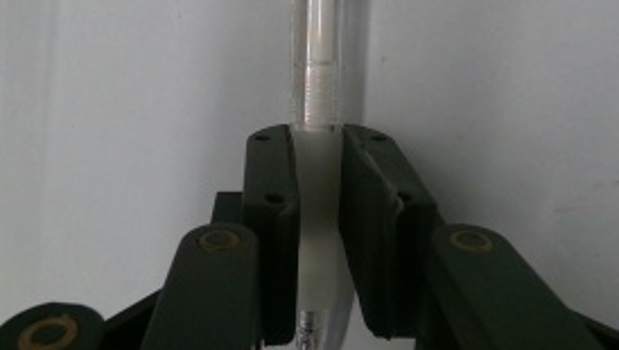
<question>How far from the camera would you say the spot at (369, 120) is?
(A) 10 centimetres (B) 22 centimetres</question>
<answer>(A) 10 centimetres</answer>
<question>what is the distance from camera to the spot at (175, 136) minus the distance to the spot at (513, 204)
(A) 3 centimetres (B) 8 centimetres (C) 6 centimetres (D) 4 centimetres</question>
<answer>(A) 3 centimetres</answer>
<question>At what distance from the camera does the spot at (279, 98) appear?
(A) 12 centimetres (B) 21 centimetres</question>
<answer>(A) 12 centimetres</answer>
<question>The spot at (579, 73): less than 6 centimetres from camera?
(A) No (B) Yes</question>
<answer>(A) No</answer>
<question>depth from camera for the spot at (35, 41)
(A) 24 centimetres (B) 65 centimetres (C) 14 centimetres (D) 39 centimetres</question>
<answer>(C) 14 centimetres</answer>
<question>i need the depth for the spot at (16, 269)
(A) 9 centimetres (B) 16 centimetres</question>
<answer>(B) 16 centimetres</answer>
